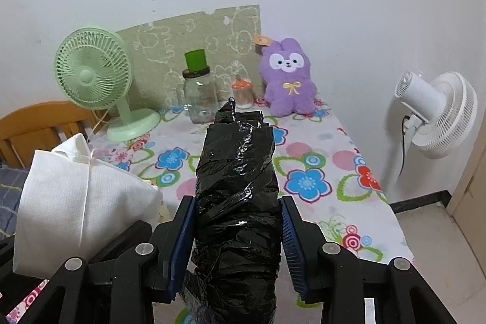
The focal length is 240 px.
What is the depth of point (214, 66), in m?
0.691
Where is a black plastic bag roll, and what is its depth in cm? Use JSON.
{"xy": [229, 297], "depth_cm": 7.2}
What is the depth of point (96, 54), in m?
0.448
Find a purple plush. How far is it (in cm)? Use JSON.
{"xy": [290, 89], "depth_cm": 57.6}
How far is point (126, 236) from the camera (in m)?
0.113
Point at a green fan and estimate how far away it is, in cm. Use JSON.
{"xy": [94, 64], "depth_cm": 45.6}
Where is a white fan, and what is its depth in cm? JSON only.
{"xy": [443, 107], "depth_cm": 50.4}
